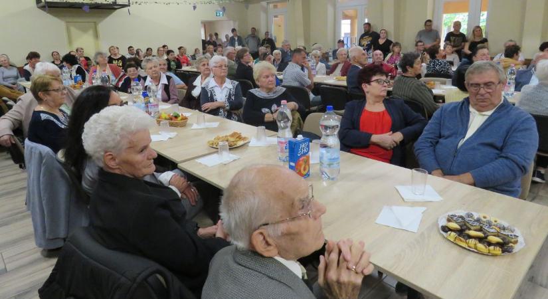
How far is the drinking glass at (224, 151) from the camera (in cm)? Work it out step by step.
Endpoints: (222, 141), (225, 162)
Actual size ~ 13.2 cm
Apparent size = sqrt((225 - 222)**2 + (162 - 141)**2) = 21 px
Focal length ~ 370 px
Depth = focal length * actual size / apparent size = 370 * 13.2 / 21 = 232.6 cm
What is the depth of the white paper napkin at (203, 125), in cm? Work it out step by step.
Endpoints: (191, 126), (219, 124)
Actual size ~ 24.5 cm
Apparent size = sqrt((219 - 191)**2 + (126 - 124)**2) = 28 px
Depth = focal length * actual size / apparent size = 370 * 24.5 / 28 = 323.8 cm
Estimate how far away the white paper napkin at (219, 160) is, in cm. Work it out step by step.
Endpoints: (199, 162), (236, 155)
Actual size ~ 24.0 cm
Apparent size = sqrt((236 - 199)**2 + (162 - 155)**2) = 38 px
Depth = focal length * actual size / apparent size = 370 * 24.0 / 38 = 233.7 cm
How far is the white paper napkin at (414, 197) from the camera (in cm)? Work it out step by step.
Endpoints: (394, 186), (442, 199)
Actual size ~ 22.7 cm
Apparent size = sqrt((442 - 394)**2 + (199 - 186)**2) = 50 px
Depth = focal length * actual size / apparent size = 370 * 22.7 / 50 = 168.0 cm
